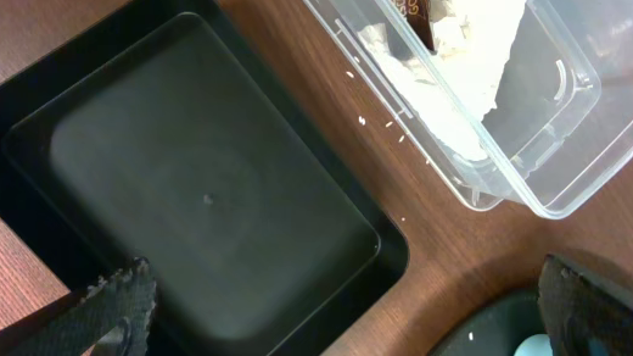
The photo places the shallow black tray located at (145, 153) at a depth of 11.7 inches.
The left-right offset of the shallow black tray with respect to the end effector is 6.1 inches left.
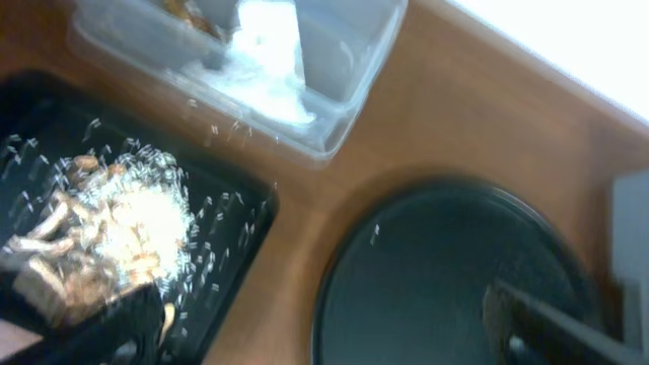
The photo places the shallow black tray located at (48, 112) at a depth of 13.0 inches.
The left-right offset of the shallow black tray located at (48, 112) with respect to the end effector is 11.1 inches left.
